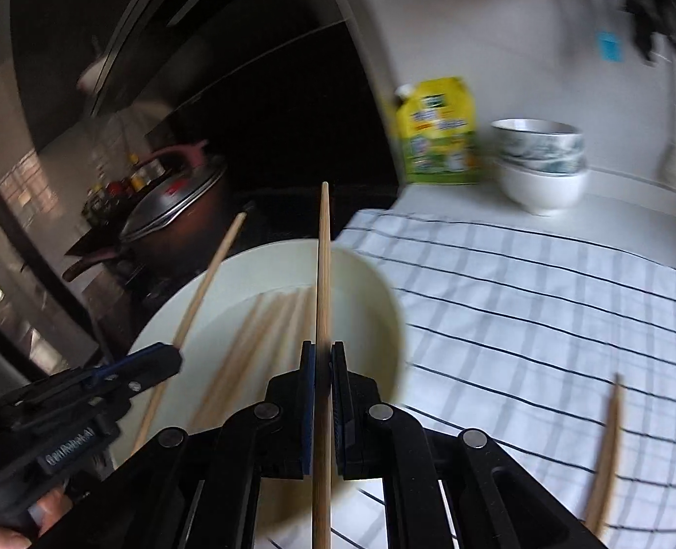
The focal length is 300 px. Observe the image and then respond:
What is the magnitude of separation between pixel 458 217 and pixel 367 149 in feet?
0.610

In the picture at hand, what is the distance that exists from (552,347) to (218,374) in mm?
320

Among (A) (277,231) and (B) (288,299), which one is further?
(A) (277,231)

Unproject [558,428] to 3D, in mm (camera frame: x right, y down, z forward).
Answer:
(171, 114, 162)

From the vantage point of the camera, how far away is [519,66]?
289 mm

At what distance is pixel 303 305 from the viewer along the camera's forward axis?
1.026ft

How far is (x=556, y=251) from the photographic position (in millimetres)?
268

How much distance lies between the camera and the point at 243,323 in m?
0.321

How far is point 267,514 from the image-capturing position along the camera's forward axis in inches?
6.34

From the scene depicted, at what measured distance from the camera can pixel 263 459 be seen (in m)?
0.066

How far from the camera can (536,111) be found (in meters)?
0.319

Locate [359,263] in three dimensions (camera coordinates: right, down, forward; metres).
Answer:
(0.018, -0.009, 0.258)

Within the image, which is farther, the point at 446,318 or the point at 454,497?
the point at 446,318

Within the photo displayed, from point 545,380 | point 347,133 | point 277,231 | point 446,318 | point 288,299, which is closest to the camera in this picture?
point 545,380

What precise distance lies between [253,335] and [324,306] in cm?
18.7

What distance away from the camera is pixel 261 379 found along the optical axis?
0.258m

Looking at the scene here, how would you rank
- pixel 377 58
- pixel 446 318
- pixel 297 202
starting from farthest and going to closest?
1. pixel 297 202
2. pixel 377 58
3. pixel 446 318

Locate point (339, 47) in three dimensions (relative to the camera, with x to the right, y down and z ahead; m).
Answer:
(0.007, -0.325, 0.343)

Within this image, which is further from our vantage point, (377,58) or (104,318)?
(104,318)

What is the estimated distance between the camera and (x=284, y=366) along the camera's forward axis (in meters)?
0.263

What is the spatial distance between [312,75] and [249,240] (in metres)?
0.281

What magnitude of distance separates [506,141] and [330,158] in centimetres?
30.7

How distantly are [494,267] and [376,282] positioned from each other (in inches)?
5.94
